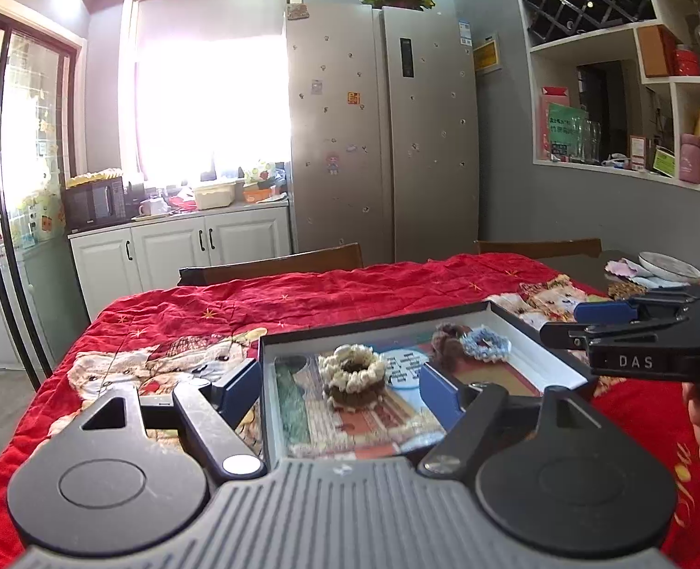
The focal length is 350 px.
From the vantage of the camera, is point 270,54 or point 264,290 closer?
point 264,290

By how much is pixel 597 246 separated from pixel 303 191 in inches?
45.76

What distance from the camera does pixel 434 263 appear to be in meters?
0.743

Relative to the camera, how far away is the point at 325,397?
33.7 cm

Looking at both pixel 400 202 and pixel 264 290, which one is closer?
pixel 264 290

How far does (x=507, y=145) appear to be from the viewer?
1404 millimetres

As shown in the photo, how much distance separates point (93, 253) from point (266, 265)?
59.54 inches

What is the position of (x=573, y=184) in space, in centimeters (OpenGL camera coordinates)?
(85.4, 38.1, -107.5)

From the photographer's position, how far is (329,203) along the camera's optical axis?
4.820 ft

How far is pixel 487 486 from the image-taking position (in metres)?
0.051

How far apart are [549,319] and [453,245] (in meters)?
1.225

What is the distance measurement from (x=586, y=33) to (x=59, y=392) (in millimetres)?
1649

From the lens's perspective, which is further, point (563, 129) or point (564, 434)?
point (563, 129)

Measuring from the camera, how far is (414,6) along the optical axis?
4.386 ft

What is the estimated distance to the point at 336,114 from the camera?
1345mm

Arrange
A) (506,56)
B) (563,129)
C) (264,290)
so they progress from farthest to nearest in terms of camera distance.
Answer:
(506,56)
(563,129)
(264,290)

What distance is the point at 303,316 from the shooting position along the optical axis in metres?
0.530

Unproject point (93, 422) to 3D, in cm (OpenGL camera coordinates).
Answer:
(-6.8, -3.7, -6.7)

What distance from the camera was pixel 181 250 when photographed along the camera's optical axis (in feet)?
5.634

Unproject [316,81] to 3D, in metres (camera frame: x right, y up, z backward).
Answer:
(-0.139, 0.858, -1.276)

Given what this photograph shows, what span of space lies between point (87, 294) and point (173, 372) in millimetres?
1885

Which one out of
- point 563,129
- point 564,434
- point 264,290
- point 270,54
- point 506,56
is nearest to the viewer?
point 564,434

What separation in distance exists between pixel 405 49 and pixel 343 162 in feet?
2.068
